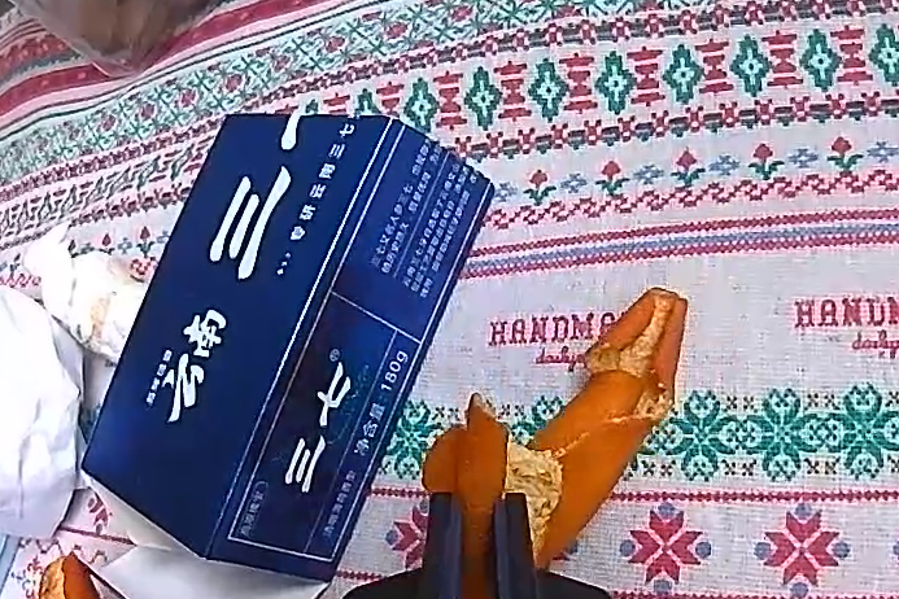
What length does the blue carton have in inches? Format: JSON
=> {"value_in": 4.1}
